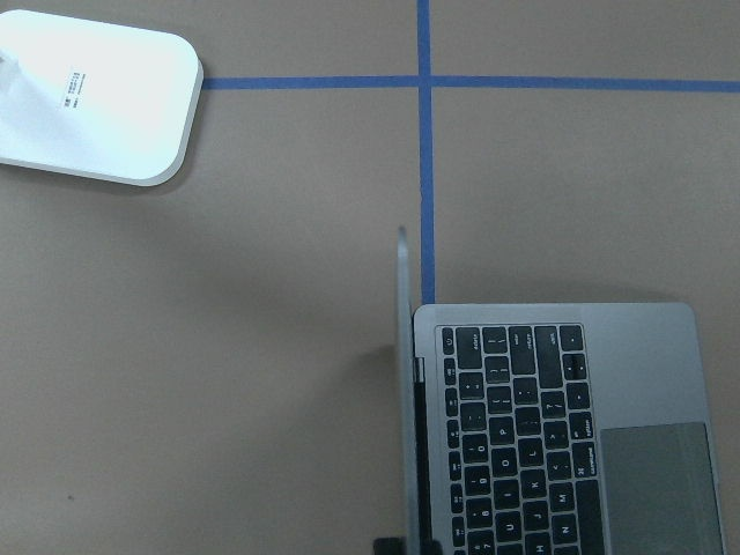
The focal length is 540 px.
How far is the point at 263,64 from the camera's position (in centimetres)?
42.6

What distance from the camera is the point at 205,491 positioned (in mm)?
365

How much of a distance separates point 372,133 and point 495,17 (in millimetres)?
142

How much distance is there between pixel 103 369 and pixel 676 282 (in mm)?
419

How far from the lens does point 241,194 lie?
1.329 ft

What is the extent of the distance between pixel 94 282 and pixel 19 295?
0.055 meters

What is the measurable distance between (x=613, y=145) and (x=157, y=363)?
14.90 inches

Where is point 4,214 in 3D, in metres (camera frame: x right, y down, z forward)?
(-0.274, -0.049, 0.400)

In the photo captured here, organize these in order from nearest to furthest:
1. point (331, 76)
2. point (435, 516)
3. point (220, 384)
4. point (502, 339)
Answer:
point (435, 516)
point (502, 339)
point (220, 384)
point (331, 76)

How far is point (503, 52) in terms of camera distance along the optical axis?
0.430 m

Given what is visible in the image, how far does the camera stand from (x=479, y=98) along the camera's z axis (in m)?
0.422

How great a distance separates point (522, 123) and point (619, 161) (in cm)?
8.0

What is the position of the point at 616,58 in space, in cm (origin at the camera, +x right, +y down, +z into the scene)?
(19.8, -17.8, 43.0)

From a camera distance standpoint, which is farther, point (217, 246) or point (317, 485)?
point (217, 246)

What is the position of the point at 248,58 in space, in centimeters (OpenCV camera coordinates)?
(-9.7, -17.6, 42.7)

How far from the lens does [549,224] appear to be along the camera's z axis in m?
0.399

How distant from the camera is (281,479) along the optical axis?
1.202 feet

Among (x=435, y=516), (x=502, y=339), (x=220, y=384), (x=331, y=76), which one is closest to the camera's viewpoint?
(x=435, y=516)

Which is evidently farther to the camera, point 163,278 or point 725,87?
point 725,87

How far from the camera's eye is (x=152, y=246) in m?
0.397

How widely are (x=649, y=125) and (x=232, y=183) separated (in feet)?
1.070

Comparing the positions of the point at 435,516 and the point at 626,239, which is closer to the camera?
the point at 435,516

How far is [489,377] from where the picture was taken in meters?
0.341
